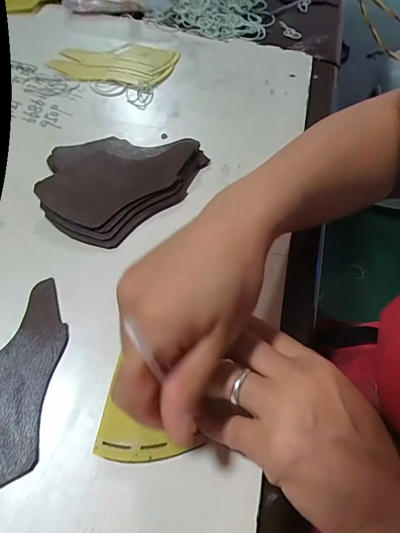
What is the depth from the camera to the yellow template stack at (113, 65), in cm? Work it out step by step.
Edge pixels: (49, 61), (171, 74)
Actual span parallel to the image plane ≈ 16.0 cm
Span in the image = sqrt((171 - 49)^2 + (74 - 61)^2) = 123 px
Focal length ≈ 340 px
Depth = focal length * actual span / span in the image = 340 * 16.0 / 123 = 44.2 cm
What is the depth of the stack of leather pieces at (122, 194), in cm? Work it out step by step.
Edge pixels: (34, 192), (187, 194)
Actual span parallel to the image plane ≈ 15.0 cm
Span in the image = sqrt((187 - 34)^2 + (194 - 192)^2) = 153 px
Depth = focal length * actual span / span in the image = 340 * 15.0 / 153 = 33.3 cm
